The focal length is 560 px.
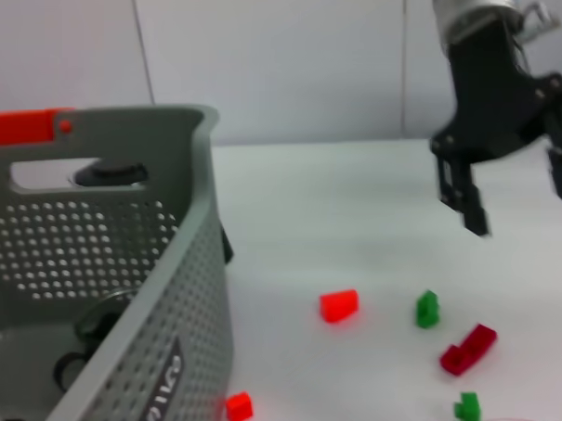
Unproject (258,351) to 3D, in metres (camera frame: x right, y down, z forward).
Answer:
(-0.017, 0.107, 0.429)

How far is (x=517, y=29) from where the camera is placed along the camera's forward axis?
382mm

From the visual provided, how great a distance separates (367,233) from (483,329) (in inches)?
7.36

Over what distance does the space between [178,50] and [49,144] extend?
0.469 m

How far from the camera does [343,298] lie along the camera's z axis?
0.462 meters

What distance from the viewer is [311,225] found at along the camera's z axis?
1.985ft

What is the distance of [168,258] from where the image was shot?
0.270 metres

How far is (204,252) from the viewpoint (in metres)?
0.311

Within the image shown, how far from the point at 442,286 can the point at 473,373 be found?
0.349 feet

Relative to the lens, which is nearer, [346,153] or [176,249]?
[176,249]

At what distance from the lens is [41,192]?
0.435 m

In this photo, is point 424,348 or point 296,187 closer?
point 424,348

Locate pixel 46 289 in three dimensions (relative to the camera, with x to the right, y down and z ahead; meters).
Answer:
(-0.190, 0.065, 0.463)

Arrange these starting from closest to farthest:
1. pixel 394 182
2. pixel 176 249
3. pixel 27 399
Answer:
pixel 176 249, pixel 27 399, pixel 394 182

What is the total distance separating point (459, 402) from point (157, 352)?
7.66 inches

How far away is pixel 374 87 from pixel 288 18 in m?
0.158

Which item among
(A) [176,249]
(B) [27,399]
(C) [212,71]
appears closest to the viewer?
(A) [176,249]

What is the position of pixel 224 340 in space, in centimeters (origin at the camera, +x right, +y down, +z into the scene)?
(-3.5, 8.2, 35.4)

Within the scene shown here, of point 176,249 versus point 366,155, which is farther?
point 366,155

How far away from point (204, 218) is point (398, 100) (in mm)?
592

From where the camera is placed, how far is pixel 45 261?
1.485 feet

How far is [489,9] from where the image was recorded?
15.05 inches

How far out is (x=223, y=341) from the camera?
351 millimetres
